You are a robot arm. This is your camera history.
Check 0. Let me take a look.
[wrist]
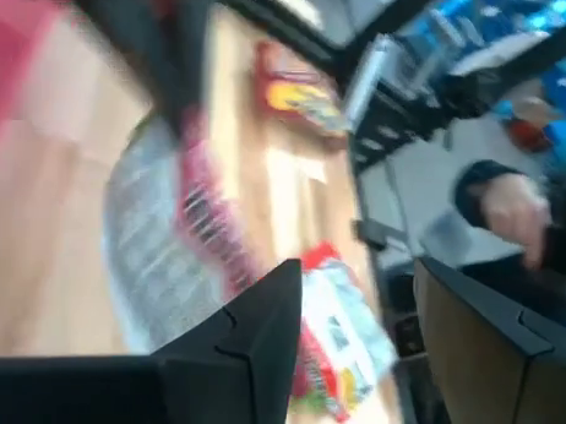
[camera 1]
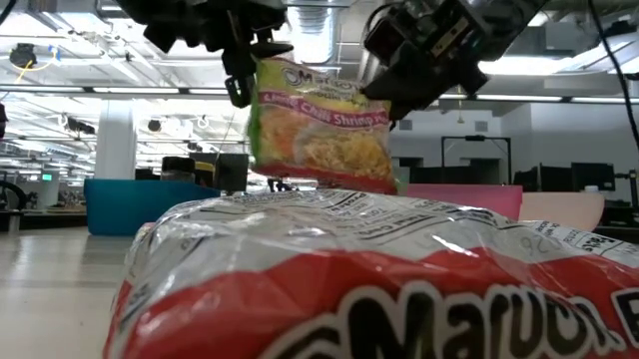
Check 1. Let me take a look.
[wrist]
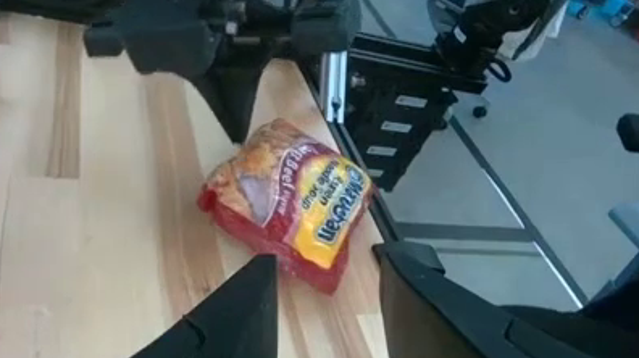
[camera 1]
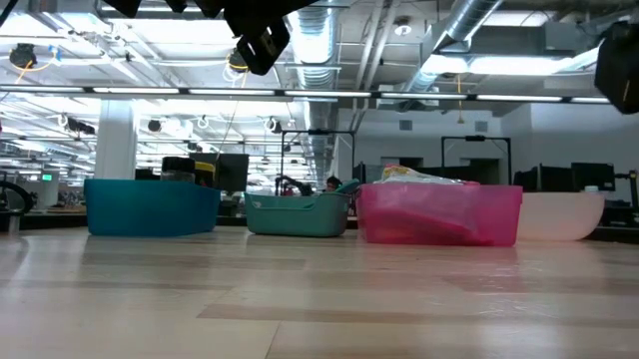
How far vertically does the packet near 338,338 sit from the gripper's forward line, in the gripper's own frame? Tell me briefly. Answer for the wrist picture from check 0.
Target offset 163 millimeters down.
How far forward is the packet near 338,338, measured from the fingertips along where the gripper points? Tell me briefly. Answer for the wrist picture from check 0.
180 millimeters forward.
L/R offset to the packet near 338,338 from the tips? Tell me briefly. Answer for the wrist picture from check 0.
About 2 millimeters left, I think.
